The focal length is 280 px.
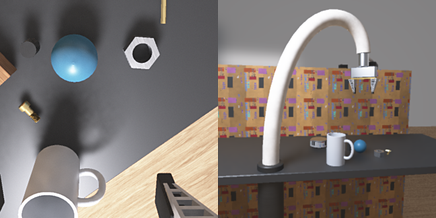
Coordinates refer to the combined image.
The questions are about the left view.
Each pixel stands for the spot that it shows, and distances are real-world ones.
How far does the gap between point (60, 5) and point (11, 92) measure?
13.4cm

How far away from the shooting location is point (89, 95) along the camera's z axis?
0.383m

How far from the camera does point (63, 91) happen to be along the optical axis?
378mm

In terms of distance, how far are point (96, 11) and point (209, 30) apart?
14.7 centimetres

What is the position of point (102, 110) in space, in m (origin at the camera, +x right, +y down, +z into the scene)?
(-0.009, 0.002, 0.392)

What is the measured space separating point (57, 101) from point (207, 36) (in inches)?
8.56

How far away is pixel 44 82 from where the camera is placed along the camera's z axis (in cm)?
37.1

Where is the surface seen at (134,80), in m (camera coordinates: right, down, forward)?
(0.035, -0.039, 0.379)

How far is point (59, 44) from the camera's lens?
1.027 ft

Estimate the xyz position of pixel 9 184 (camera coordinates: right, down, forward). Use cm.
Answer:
(-15.6, 11.9, 42.8)

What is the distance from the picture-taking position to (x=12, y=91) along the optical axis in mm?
373

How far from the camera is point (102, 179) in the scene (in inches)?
14.62

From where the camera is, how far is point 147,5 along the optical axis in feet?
1.131

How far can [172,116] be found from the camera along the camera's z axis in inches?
15.86

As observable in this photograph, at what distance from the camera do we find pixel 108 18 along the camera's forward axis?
34.7cm
